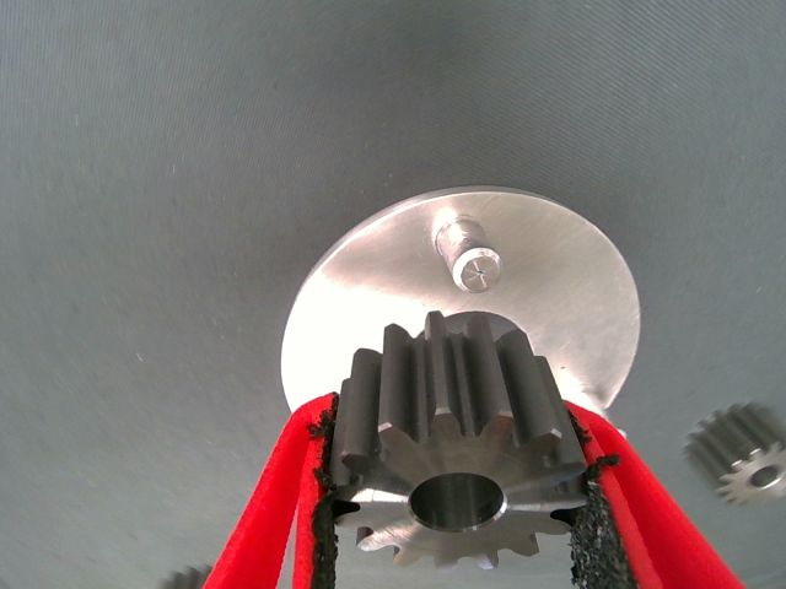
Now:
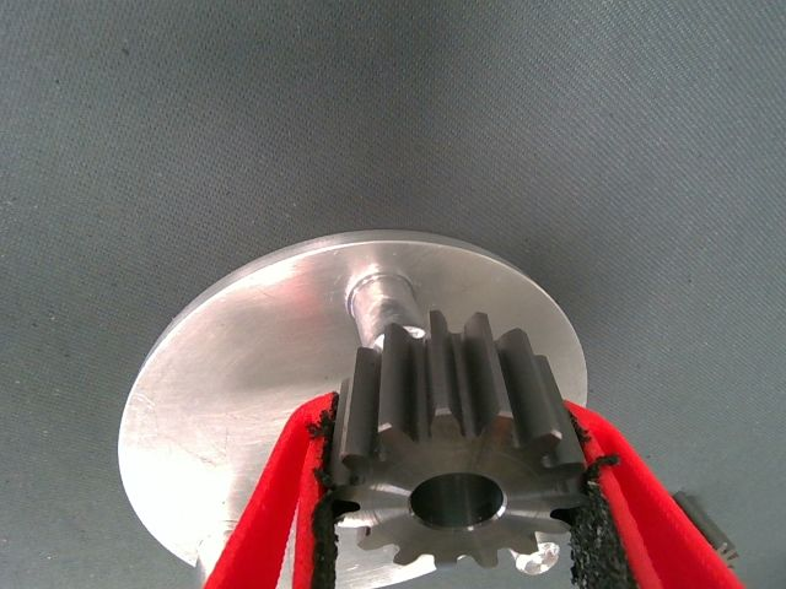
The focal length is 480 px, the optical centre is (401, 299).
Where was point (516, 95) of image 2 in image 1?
[547, 70]
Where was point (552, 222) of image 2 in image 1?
[590, 166]
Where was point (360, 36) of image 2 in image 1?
[426, 48]
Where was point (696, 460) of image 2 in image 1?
[762, 372]
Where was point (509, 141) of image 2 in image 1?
[546, 106]
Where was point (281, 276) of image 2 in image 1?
[384, 229]
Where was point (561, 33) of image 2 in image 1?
[577, 18]
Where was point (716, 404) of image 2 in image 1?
[773, 315]
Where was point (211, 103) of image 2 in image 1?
[330, 111]
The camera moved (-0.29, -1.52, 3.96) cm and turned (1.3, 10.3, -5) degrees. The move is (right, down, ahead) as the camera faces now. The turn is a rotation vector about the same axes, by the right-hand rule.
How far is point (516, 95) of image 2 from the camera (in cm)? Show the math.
In image 1: (547, 70)
Lens distortion: small
With the camera's turn undone = (547, 70) rotated by (-1.3, -10.3, 5) degrees = (474, 101)
Disparity in x = 474 - 516 = -42 px
Pixels from centre = 474 - 401 = 73 px
Depth = (focal length × move right - pixels from centre × move ahead) / disparity = (480 × (-0.29) - 73 × 3.96) / (-42) = (-139.2 - 289.08) / (-42) = -428.28 / (-42) = 10.2 cm
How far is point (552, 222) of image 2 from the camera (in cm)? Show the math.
In image 1: (590, 166)
Lens distortion: small
With the camera's turn undone = (590, 166) rotated by (-1.3, -10.3, 5) degrees = (505, 197)
Disparity in x = 505 - 552 = -47 px
Pixels from centre = 505 - 401 = 104 px
Depth = (focal length × move right - pixels from centre × move ahead) / disparity = (480 × (-0.29) - 104 × 3.96) / (-47) = (-139.2 - 411.84) / (-47) = -551.04 / (-47) = 11.7 cm
